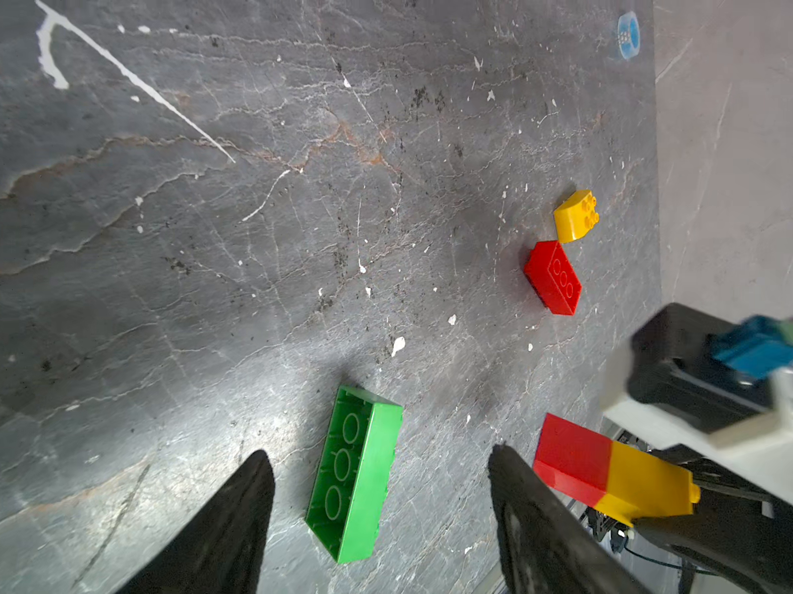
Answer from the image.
delta to the long green lego brick at (349, 493) (gripper frame): 2 cm to the left; 6 cm down; 3 cm forward
the wider red studded brick at (550, 273) distance along gripper axis: 19 cm
the wider red studded brick at (550, 273) lateral offset from jaws: 14 cm to the right
